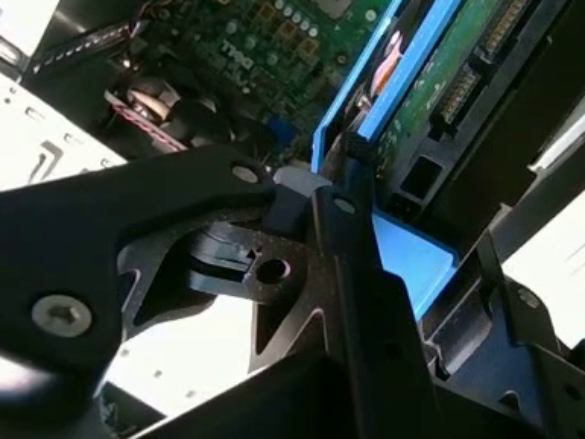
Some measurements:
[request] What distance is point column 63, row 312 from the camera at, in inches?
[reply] 2.9
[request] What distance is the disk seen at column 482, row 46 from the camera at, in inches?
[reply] 4.7
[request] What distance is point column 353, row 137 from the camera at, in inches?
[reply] 6.2
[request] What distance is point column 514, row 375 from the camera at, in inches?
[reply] 4.0
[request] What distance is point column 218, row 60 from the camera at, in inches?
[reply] 17.8
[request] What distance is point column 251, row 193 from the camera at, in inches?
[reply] 4.3
